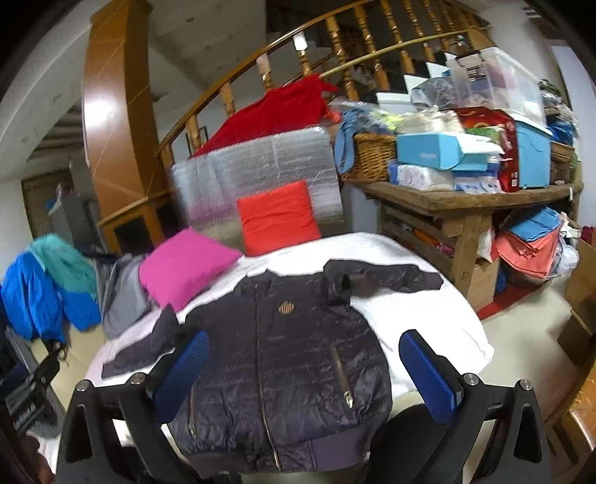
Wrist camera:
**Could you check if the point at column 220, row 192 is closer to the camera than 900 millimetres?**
no

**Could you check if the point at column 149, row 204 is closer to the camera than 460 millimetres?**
no

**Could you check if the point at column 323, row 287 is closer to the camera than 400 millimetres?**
no

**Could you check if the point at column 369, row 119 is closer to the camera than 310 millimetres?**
no

